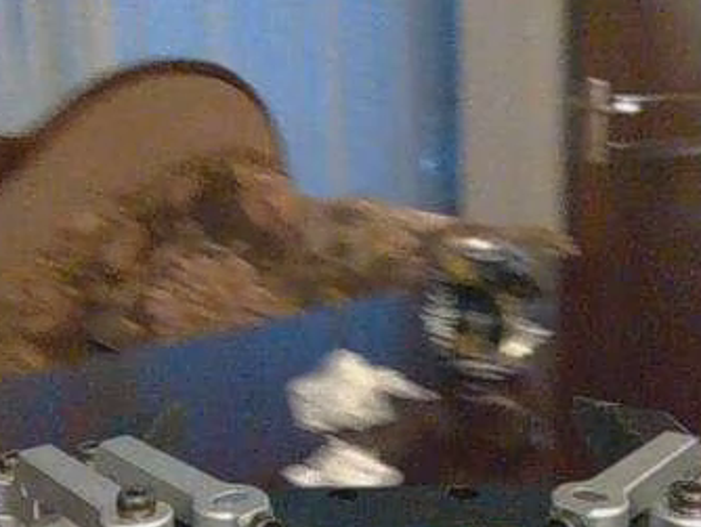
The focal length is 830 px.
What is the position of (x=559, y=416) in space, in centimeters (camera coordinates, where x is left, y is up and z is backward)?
(-14.5, -10.6, -58.3)

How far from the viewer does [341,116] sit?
3.129m

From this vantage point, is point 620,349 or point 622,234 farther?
point 622,234

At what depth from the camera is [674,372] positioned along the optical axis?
66.9 centimetres

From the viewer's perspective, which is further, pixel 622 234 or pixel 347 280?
pixel 622 234

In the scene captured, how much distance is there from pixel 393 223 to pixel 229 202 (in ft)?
1.224

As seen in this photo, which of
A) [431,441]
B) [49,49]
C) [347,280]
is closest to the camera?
[431,441]

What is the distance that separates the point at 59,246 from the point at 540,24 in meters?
1.572

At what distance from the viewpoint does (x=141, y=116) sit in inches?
77.41

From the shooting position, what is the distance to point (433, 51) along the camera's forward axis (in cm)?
332.5

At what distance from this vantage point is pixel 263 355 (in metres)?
0.711

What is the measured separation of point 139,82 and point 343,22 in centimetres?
129.5

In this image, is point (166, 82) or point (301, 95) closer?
point (166, 82)

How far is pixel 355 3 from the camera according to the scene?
3.104 m

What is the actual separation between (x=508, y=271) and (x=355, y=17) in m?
2.659

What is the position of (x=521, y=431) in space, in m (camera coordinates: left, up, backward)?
(-0.114, -0.112, -0.561)

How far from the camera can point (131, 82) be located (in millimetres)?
1963

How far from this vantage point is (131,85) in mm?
1964

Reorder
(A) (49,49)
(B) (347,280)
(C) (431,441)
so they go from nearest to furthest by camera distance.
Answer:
(C) (431,441) → (B) (347,280) → (A) (49,49)

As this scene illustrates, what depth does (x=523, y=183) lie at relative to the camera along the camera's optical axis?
2654mm

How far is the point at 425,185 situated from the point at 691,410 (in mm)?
2813

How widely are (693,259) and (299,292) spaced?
55.83 inches

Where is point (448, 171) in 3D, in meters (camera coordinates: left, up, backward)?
(-0.398, 0.381, -3.385)
